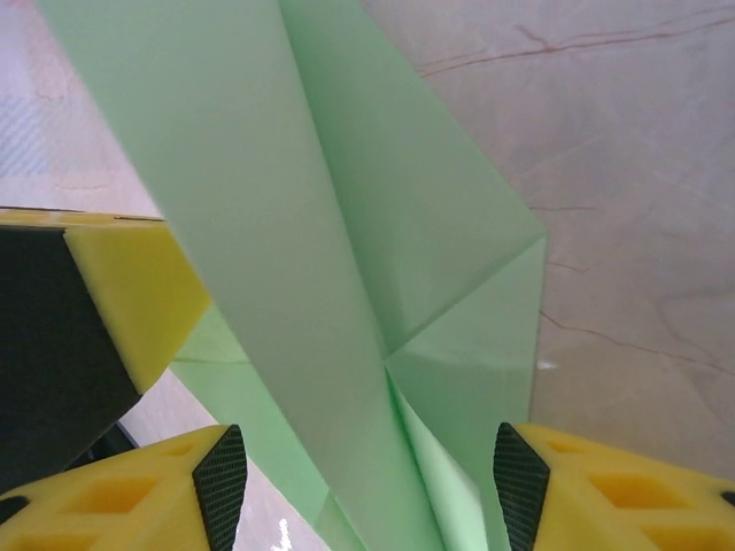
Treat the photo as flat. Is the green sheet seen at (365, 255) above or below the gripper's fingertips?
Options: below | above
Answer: above
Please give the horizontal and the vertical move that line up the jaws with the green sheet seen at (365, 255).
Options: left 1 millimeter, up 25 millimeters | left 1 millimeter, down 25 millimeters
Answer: left 1 millimeter, up 25 millimeters
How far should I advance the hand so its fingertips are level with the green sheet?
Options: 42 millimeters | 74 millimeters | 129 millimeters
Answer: 42 millimeters
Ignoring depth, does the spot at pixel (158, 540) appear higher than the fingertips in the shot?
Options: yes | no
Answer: no
